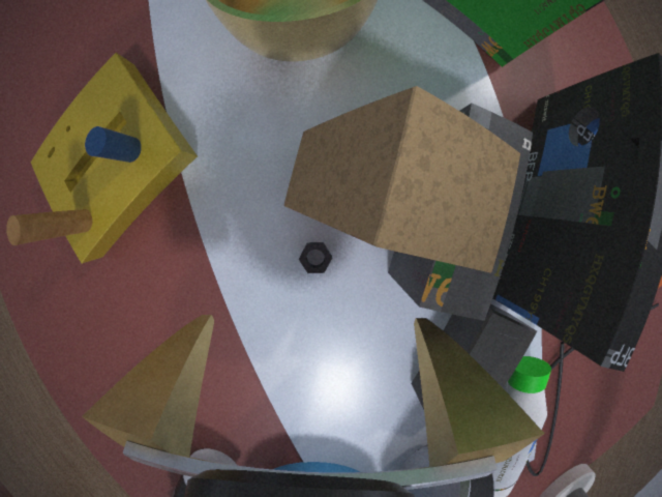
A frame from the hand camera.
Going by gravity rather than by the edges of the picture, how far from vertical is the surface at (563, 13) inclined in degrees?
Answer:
0
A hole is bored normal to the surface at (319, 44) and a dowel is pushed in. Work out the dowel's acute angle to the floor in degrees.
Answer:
6
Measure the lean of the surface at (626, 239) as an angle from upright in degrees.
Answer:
0
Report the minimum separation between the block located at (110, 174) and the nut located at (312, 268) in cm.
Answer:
8
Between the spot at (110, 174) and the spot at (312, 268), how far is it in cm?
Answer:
13
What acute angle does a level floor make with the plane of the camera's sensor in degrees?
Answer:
9
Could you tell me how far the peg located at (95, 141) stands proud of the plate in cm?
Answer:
3
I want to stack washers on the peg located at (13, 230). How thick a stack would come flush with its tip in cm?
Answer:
6
